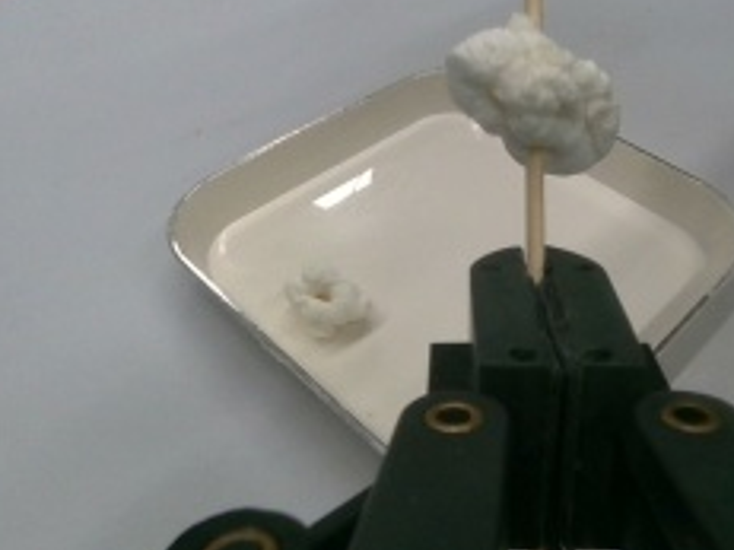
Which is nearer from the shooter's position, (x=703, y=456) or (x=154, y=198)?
(x=703, y=456)

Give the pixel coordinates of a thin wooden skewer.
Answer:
(535, 205)

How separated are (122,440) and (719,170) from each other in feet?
0.772

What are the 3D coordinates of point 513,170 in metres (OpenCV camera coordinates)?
(0.058, -0.041, 0.264)

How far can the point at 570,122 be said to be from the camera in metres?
0.111

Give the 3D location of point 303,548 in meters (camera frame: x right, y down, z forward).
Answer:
(-0.005, 0.022, 0.058)

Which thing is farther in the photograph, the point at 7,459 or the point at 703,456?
the point at 7,459

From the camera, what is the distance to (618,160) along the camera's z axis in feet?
0.813

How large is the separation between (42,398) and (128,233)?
0.068 meters

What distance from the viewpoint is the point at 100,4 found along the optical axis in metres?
0.375

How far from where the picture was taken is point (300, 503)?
0.178 metres

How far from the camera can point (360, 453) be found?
0.611ft

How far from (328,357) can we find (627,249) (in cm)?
11.0

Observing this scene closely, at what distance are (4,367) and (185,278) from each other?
56mm

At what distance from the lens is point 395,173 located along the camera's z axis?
266 millimetres

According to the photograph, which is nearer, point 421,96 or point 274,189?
point 274,189

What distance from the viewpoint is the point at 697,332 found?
0.206 m

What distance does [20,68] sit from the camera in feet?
1.089
